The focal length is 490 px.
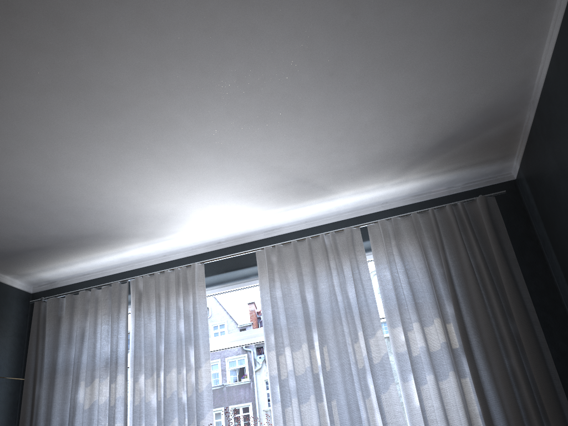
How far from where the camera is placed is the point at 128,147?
114 inches

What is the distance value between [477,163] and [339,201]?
103cm

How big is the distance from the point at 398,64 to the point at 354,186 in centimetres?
122

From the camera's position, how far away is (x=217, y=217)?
3.80 metres

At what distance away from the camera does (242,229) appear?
404 centimetres

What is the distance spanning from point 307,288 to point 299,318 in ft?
0.76

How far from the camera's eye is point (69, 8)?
2.02 metres

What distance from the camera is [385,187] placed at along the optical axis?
3.71m

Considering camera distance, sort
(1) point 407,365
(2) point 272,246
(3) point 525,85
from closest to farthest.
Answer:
(3) point 525,85 < (1) point 407,365 < (2) point 272,246

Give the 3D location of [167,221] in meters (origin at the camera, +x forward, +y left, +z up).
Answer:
(3.75, 0.89, 0.00)

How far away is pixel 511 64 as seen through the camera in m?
2.66

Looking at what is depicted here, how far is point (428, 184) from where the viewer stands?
3.74 m

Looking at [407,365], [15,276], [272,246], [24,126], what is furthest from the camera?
[15,276]

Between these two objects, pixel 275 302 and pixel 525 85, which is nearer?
pixel 525 85

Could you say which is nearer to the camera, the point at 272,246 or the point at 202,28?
the point at 202,28

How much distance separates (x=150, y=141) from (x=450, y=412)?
244 centimetres

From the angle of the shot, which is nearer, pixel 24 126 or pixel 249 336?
pixel 24 126

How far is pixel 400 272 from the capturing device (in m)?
3.51

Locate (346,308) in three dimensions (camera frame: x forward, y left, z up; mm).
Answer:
(3453, -442, -617)

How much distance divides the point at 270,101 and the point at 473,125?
4.43 feet

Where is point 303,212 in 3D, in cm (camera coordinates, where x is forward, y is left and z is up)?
(390, -16, 6)

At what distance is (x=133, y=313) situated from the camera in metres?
3.97

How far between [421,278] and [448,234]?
383mm
